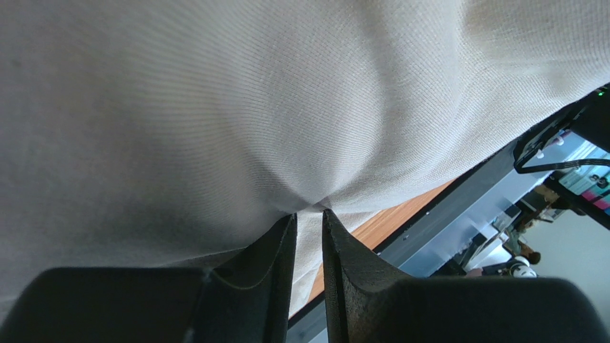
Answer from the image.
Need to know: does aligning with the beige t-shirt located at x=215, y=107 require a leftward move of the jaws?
Yes.
